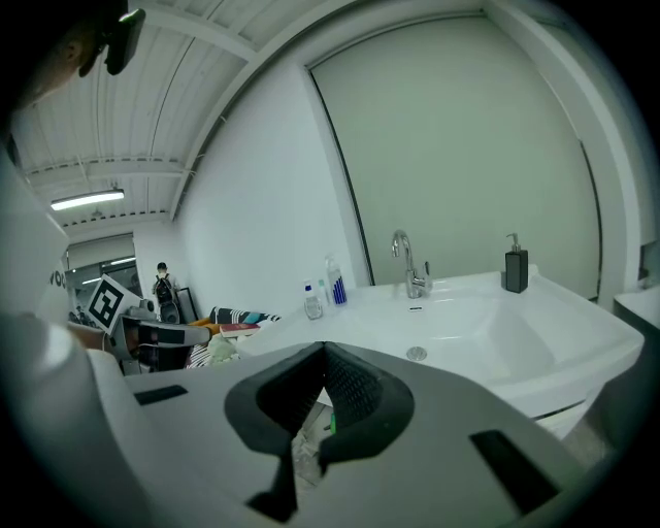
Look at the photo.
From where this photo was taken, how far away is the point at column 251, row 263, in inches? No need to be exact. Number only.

46

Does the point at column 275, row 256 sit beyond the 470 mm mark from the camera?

yes

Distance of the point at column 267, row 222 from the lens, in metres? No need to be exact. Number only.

0.98

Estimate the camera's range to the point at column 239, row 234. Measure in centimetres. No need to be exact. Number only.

120

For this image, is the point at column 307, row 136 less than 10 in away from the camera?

no

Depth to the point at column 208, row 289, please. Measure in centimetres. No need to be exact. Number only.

193

